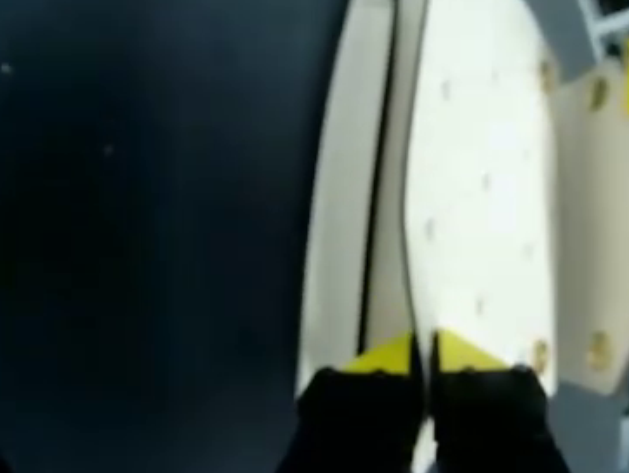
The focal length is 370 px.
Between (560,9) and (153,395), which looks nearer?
(153,395)

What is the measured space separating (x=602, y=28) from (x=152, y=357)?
3.050 m

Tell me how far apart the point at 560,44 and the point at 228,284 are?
378mm

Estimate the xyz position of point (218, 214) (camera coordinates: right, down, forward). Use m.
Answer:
(-0.034, -0.007, 0.127)

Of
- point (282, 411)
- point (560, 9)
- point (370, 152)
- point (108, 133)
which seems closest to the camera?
point (108, 133)

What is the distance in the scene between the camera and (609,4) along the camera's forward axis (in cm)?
203.2

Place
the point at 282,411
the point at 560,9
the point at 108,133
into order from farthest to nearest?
the point at 560,9 > the point at 282,411 > the point at 108,133

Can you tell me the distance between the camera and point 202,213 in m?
0.124

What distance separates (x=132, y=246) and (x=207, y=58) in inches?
2.80

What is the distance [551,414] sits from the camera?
22.9 centimetres

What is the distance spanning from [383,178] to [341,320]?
62mm

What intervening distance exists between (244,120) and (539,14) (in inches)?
12.46

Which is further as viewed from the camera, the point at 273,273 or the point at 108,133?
the point at 273,273

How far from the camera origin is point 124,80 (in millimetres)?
110

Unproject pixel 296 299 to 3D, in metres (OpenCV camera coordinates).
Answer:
(-0.008, 0.025, 0.144)

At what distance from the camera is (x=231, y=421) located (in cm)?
12.3

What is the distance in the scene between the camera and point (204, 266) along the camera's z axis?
12.4 centimetres

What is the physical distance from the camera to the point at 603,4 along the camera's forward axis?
6.805 ft

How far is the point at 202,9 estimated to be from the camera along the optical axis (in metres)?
0.122

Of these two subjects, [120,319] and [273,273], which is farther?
[273,273]

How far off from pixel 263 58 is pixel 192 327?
0.103 meters

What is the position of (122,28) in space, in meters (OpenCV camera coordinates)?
(-0.077, -0.069, 0.108)

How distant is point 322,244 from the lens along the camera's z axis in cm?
14.7
